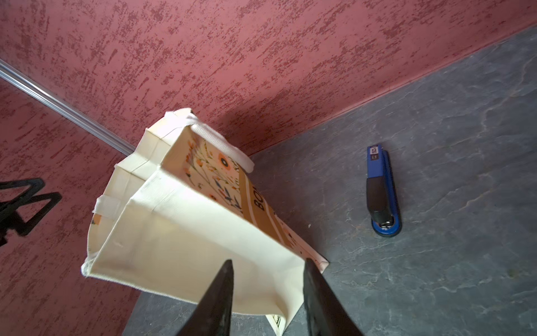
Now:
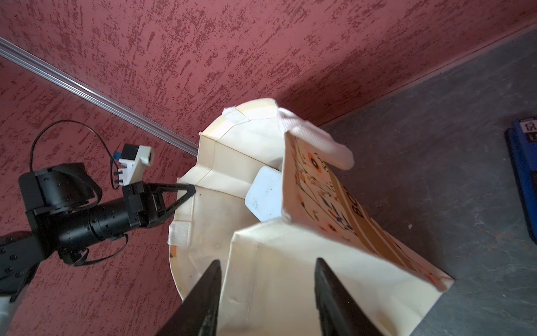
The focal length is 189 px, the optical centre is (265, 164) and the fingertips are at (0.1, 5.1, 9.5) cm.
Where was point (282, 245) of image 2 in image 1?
[175, 215]
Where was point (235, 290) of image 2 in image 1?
[123, 237]
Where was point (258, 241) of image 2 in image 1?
[152, 209]
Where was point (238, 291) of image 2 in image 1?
[125, 238]
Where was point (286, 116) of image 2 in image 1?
[189, 117]
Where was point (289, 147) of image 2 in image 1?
[188, 137]
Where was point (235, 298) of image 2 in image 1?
[121, 243]
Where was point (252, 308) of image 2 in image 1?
[138, 254]
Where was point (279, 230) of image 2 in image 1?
[163, 189]
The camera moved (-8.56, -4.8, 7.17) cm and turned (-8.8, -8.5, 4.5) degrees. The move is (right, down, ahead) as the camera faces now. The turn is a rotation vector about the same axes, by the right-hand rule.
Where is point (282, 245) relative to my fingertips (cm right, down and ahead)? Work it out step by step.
Match in image 1: (175, 215)
Lens distortion: small
Without the rotation = (175, 215) rotated by (8.8, 8.5, -4.5) degrees = (212, 188)
Disparity in x = 212 - 282 = -70 px
Pixels from centre = 212 - 265 = -53 px
Depth = (focal length * move right - pixels from centre * move ahead) / disparity = (189 * (-8.56) - (-53) * 7.17) / (-70) = (-1617.84 - (-380.01)) / (-70) = -1237.83 / (-70) = 17.7 cm
Right of the camera ≈ 1.6 cm
Down from the camera ≈ 7.1 cm
From the fingertips = (right, down, depth) - fingertips = (1.6, 7.1, 17.7) - (0.1, 5.1, 9.5) = (1.5, 2.0, 8.2) cm
Between the fingers? no
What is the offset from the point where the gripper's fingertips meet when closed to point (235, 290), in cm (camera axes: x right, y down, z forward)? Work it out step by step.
Match in image 1: (123, 237)
Lens distortion: small
Without the rotation = (123, 237) rotated by (8.8, 8.5, -4.5) degrees = (172, 209)
Disparity in y = 209 - 290 = -81 px
Pixels from centre = 209 - 164 = 45 px
Depth = (focal length * move down - pixels from centre * move ahead) / disparity = (189 * (-4.8) - 45 * 7.17) / (-81) = (-907.2 - 322.65) / (-81) = -1229.85 / (-81) = 15.2 cm
Right of the camera ≈ -2.4 cm
Down from the camera ≈ 9.5 cm
From the fingertips = (right, down, depth) - fingertips = (-2.4, 9.5, 15.2) - (0.1, 5.1, 9.5) = (-2.5, 4.4, 5.7) cm
Between the fingers? no
